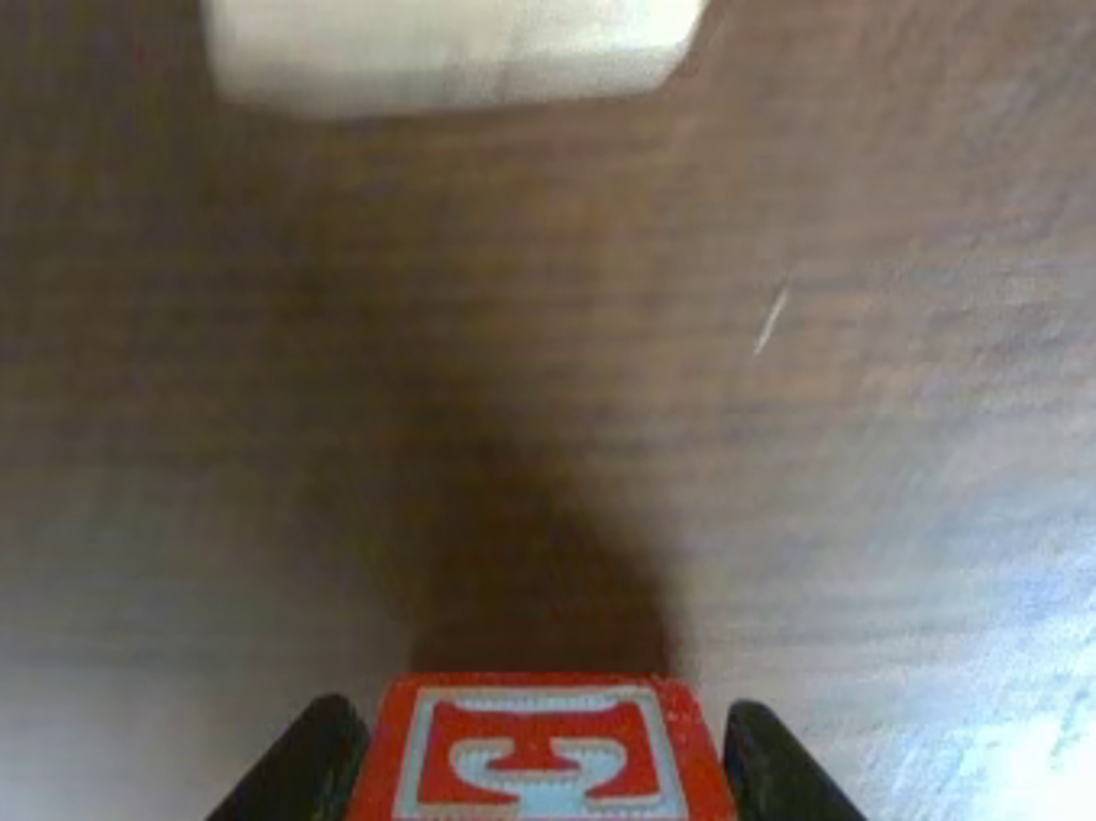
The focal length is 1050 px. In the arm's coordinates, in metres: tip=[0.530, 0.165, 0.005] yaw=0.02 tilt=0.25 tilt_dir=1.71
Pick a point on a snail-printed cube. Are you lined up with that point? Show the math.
Snail-printed cube: pixel (541, 806)
Spot straight below the gripper: (535, 757)
Offset right in the picture: about 0.001 m
Offset up in the picture: about 0.009 m (measured parallel to the ground, though from here the point appears below the landing spot)
Picture right, in the arm's axes = (cos(yaw), sin(yaw)) = (cos(0.02), sin(0.02)) = (1.000, 0.020)
Picture up, in the arm's axes = (-sin(yaw), cos(yaw)) = (-0.020, 1.000)
Move = offset right * picture right + offset up * picture up = 0.001 * (1.000, 0.020) + 0.009 * (-0.020, 1.000) = (0.001, 0.009) m
New position = tip + move = (0.530, 0.165) + (0.001, 0.009) = (0.531, 0.174) m
Length of the move = sqrt(0.001^2 + 0.009^2) = 0.009 m
Lined up (within 0.02 m)? 0.009 < 0.02, so yes
